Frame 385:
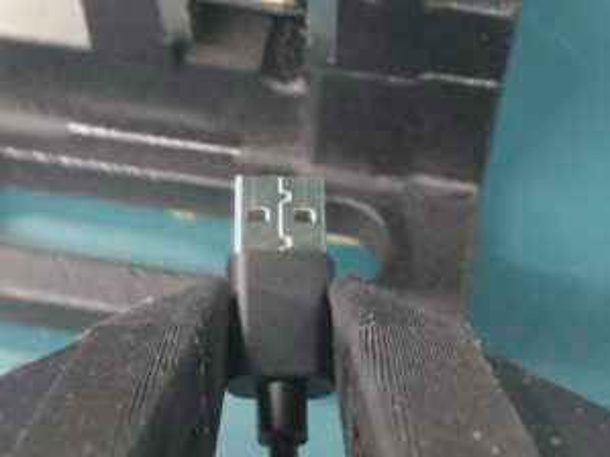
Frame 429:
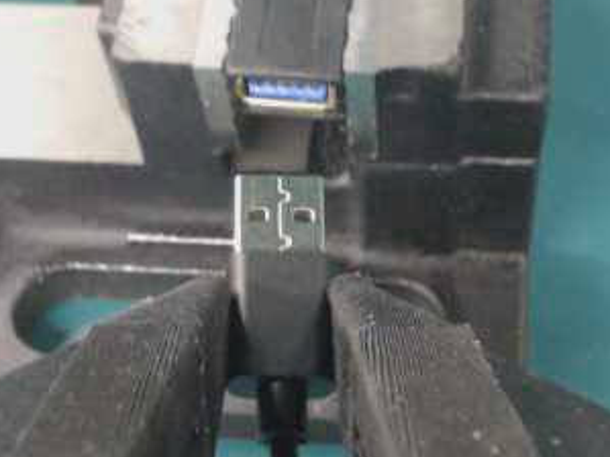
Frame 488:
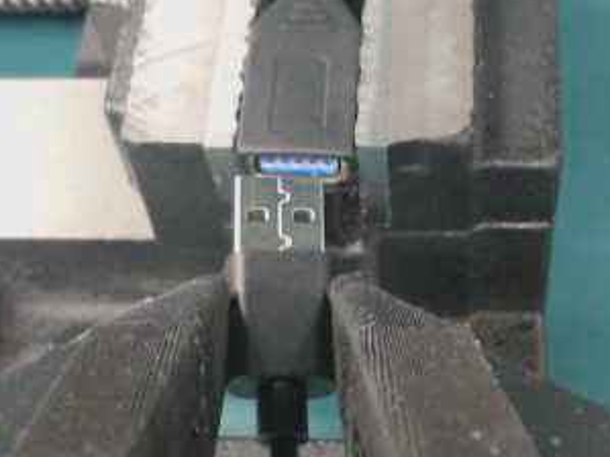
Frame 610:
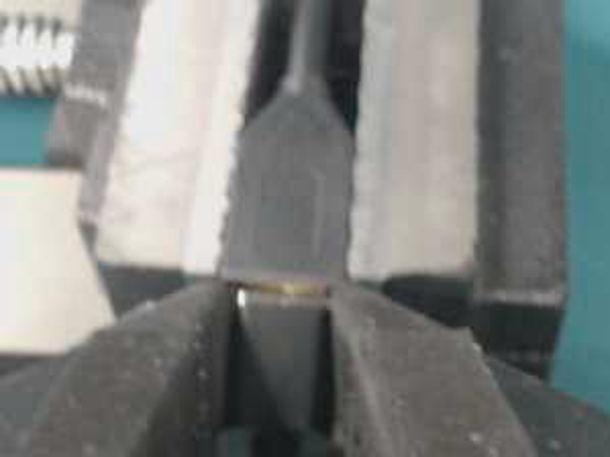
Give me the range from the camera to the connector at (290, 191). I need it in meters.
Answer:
0.192 meters
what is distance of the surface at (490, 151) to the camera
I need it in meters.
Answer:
0.207 meters
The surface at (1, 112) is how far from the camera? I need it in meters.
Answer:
0.278 meters
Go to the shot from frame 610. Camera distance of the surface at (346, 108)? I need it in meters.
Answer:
0.211 meters
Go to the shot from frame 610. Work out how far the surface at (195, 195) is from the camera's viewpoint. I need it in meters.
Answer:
0.192 meters
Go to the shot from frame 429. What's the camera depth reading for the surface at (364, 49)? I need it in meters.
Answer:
0.205 meters
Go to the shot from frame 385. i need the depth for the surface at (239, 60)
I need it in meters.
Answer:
0.215 meters
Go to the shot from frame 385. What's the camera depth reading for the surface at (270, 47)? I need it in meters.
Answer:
0.218 meters
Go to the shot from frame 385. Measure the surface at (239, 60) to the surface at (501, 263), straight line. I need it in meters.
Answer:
0.056 meters
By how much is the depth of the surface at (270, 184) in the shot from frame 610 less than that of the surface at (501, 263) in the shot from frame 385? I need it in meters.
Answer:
0.034 meters
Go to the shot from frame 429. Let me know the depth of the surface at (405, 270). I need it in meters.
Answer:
0.236 meters
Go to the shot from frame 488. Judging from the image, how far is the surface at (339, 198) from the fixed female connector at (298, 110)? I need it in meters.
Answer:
0.019 meters
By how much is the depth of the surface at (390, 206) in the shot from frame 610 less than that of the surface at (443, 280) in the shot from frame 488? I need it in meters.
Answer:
0.038 meters
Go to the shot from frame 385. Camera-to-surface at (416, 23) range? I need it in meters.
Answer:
0.200 meters
